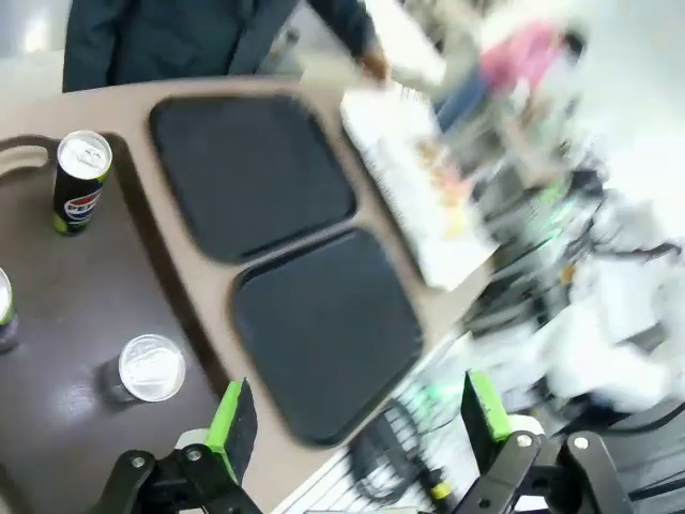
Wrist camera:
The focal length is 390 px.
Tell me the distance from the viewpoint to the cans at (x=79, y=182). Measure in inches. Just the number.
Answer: 10.6
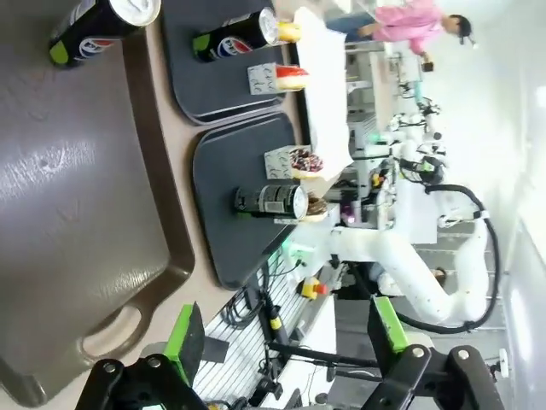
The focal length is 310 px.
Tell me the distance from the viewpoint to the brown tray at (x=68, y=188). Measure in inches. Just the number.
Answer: 10.0
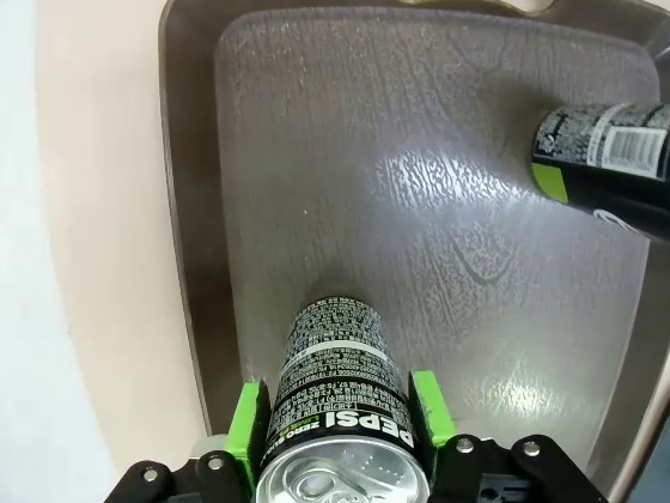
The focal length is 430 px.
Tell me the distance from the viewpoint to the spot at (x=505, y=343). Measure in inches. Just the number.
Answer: 9.2
